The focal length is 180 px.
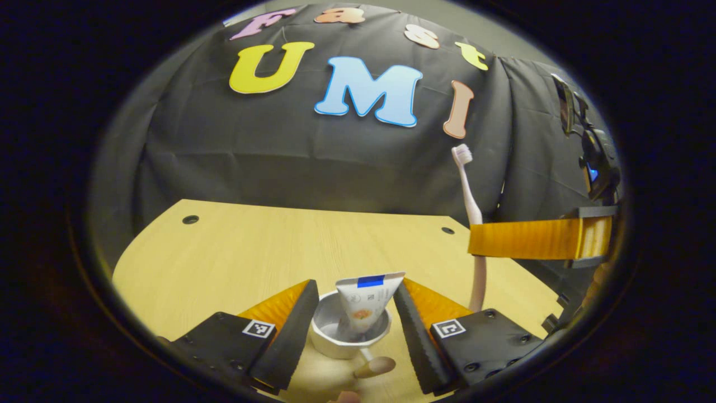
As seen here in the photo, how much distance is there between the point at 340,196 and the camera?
71.6cm

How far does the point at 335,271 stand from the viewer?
35.8cm

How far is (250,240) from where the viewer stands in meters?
0.376

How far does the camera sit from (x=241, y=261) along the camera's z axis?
12.00 inches

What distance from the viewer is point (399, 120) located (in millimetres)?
600

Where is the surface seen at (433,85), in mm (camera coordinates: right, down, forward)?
(306, -551, 507)

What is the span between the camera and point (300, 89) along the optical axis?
48.1 cm

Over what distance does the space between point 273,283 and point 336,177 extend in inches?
19.53

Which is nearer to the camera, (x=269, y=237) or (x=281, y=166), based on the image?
(x=269, y=237)

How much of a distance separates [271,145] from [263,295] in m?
0.561

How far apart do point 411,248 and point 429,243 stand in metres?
0.092

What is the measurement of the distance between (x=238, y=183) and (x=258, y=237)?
377mm

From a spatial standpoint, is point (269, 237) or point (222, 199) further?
point (222, 199)

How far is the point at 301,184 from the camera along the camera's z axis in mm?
661

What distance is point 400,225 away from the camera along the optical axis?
65.0cm

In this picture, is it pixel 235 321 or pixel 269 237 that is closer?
pixel 235 321

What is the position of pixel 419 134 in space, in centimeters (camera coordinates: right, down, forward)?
(25.3, -33.3, 63.8)

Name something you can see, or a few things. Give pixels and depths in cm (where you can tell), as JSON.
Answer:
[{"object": "desktop", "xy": [251, 252], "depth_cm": 34.2}, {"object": "toothpaste", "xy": [367, 299], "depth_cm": 12.0}, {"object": "white cup", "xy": [348, 335]}, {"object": "toothbrush", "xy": [467, 184]}]
